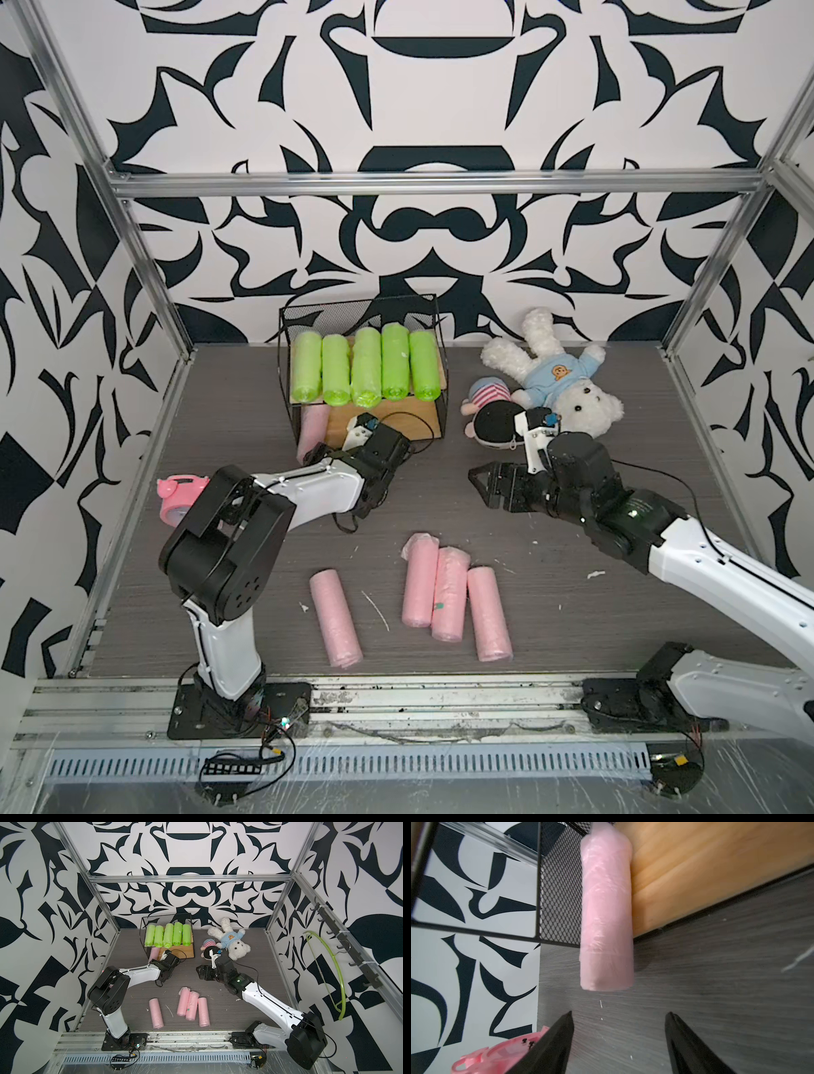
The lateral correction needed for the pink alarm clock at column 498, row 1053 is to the left.
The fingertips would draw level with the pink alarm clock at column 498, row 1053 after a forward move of 59 millimeters.
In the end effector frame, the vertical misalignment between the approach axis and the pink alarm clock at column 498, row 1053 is 151 millimeters down.
